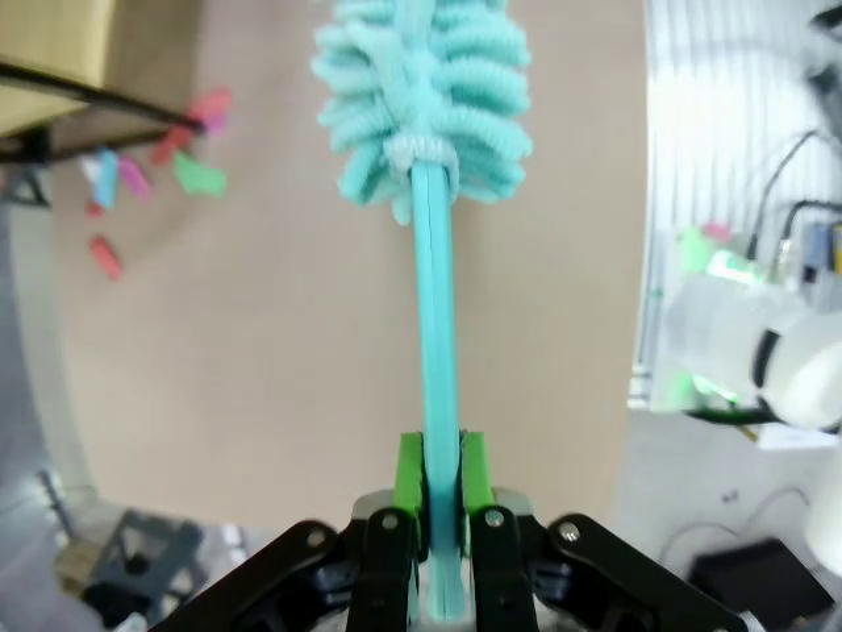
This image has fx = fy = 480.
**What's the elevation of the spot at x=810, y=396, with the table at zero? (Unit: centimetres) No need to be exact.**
11 centimeters.

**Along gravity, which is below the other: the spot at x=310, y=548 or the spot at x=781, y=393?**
The spot at x=781, y=393.

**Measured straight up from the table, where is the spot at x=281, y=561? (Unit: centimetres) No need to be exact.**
33 centimeters.

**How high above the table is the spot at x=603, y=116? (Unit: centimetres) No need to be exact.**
0 centimeters.

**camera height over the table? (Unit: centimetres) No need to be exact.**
40 centimeters.

